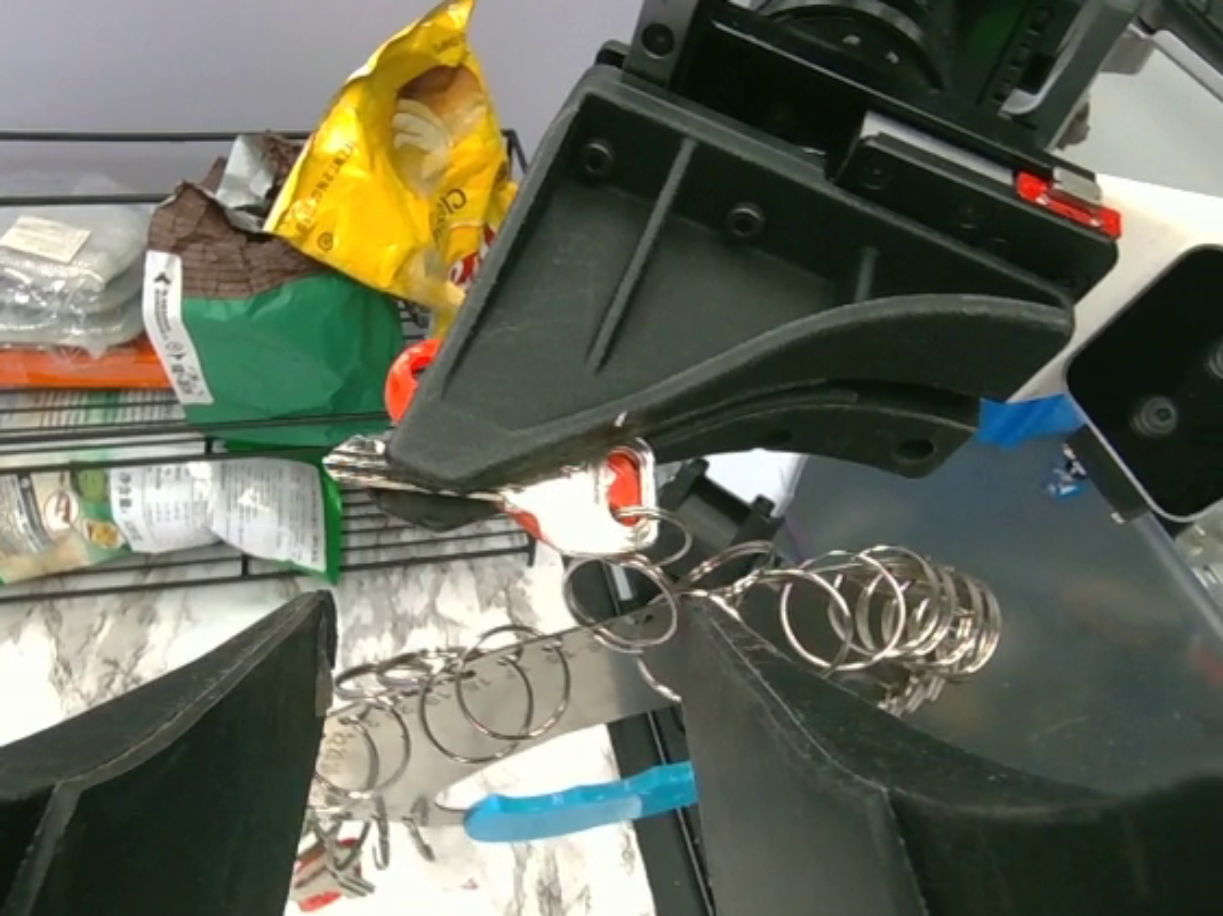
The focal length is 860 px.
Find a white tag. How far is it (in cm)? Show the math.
Position in the image: (51, 240)
Edges: (11, 229), (80, 248)
Size in pixels = √((80 − 11)² + (248 − 229)²) = 72 px
True size ≈ 4.1 cm
Depth = focal length × true size / size in pixels = 860 × 4.1 / 72 = 49.0 cm
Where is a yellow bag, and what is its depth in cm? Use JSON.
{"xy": [394, 196], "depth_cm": 44.7}
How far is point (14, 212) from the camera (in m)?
0.504
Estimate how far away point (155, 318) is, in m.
0.432
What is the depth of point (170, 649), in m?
0.586
